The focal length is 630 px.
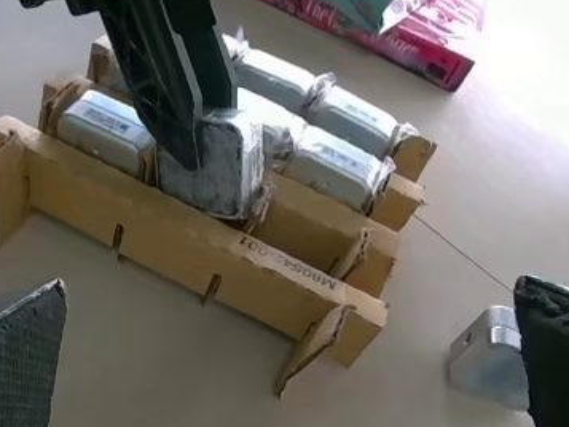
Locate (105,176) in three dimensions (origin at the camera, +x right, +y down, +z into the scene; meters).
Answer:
(-0.076, -0.016, 0.264)

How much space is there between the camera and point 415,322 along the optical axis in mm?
321

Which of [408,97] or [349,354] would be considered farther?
[408,97]

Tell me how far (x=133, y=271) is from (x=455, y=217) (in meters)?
0.206

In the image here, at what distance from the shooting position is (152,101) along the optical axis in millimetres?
235

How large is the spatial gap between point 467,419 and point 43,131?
0.753 ft

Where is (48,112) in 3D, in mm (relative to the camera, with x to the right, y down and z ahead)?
(-102, -44, 269)

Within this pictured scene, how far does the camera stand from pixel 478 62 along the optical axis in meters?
0.553

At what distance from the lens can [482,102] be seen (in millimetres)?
508

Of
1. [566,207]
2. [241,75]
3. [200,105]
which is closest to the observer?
[200,105]

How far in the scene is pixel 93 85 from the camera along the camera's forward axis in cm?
28.5

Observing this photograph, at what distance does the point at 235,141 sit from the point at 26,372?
178 mm

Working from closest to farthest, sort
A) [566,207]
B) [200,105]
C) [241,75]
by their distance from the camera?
[200,105]
[241,75]
[566,207]

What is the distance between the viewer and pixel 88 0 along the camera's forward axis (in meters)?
0.215

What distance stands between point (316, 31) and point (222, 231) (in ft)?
0.918

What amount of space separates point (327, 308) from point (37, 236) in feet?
0.443

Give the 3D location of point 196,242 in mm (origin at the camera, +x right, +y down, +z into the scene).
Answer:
(-37, 12, 261)

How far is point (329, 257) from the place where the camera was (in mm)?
296

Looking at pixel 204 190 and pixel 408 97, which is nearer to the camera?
pixel 204 190

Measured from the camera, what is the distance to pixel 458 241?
0.379 metres

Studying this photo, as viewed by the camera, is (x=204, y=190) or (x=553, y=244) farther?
(x=553, y=244)

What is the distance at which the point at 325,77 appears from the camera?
350 millimetres

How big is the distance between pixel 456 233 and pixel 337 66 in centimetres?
16.4
